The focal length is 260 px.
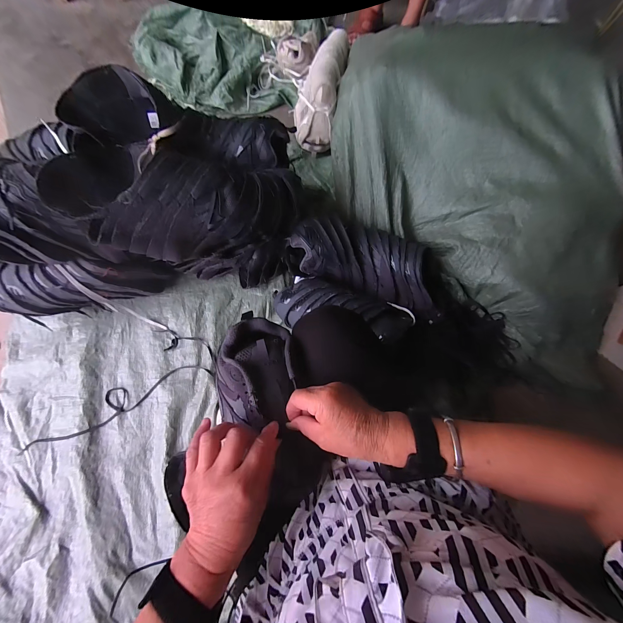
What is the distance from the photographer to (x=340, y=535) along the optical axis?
246 millimetres

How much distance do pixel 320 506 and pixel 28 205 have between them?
27.93 inches

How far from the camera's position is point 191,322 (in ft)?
2.537

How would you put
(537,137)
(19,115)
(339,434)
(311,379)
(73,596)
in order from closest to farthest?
(339,434) → (311,379) → (73,596) → (537,137) → (19,115)

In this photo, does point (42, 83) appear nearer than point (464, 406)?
No

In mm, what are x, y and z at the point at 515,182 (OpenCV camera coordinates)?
(559, -354, 719)

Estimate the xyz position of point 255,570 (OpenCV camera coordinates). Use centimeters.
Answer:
(-6.3, 29.3, 29.7)

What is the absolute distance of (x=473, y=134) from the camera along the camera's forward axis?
703 mm

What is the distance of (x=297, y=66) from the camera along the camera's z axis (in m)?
1.056

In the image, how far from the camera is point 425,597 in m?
0.166

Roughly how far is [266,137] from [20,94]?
4.221 ft

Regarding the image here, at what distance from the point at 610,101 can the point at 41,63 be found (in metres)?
2.047

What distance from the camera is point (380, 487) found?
29.9 centimetres

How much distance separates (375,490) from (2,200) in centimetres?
77.4

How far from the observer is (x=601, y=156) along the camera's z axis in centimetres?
68.8

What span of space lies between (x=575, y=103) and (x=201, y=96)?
1199mm

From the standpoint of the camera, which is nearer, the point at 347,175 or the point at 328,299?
the point at 328,299

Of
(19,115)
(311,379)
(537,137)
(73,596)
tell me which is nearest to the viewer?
(311,379)

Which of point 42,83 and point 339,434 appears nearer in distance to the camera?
point 339,434

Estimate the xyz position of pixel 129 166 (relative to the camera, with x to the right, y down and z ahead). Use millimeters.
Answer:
(-375, -299, 539)

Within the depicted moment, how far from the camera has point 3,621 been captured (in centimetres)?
56.3

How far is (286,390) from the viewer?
34.0cm

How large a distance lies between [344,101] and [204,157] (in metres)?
0.464
